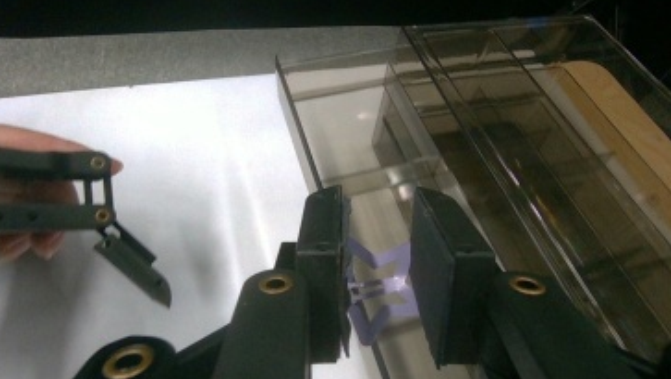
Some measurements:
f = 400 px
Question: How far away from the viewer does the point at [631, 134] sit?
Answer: roughly 24.1 cm

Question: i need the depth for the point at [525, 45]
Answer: roughly 25.9 cm

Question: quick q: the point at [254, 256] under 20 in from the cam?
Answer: yes

